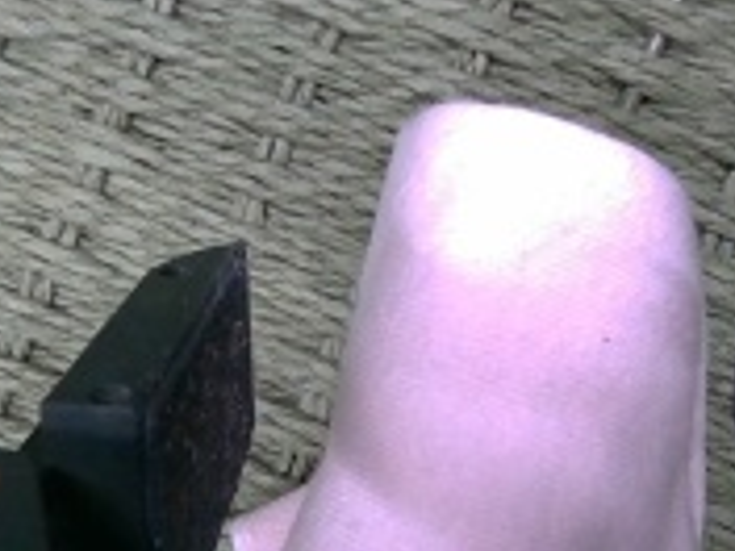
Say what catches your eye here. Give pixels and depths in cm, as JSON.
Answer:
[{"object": "pink rolled cloth", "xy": [515, 423], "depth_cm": 10.3}]

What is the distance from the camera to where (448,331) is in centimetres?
10.6

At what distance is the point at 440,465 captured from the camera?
4.07 inches

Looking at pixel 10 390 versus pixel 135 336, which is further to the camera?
pixel 10 390

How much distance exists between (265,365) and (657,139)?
0.243 feet

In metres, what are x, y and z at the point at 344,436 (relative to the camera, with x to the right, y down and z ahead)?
(-0.003, 0.019, 0.110)

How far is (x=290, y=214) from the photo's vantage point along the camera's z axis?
151 millimetres

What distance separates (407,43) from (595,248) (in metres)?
0.057

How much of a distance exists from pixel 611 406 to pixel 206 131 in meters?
0.082

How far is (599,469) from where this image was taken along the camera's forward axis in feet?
0.339

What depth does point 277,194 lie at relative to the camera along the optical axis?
5.92 inches

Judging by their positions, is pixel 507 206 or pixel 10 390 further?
pixel 10 390

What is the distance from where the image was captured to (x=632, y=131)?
144mm

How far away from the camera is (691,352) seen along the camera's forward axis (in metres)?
0.091

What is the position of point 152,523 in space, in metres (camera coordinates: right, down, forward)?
(-0.017, 0.019, 0.072)

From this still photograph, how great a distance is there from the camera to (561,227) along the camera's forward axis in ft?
0.354

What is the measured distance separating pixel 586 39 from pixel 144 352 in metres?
0.097

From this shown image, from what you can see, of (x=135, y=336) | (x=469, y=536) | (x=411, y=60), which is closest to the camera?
(x=135, y=336)
